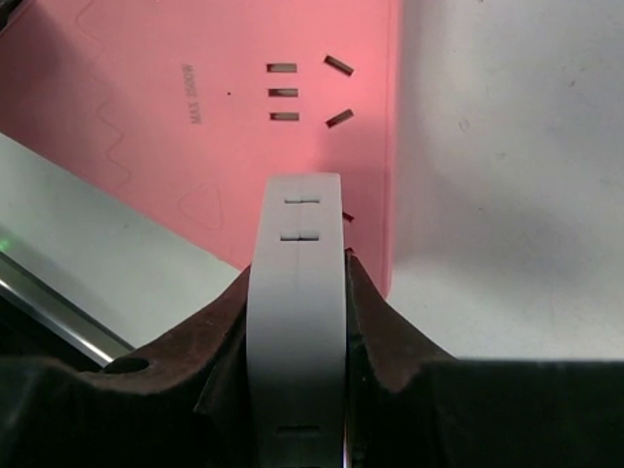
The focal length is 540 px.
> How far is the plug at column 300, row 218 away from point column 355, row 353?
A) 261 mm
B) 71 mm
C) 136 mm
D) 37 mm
D
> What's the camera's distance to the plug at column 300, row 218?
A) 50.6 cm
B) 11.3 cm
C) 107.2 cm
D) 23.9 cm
B
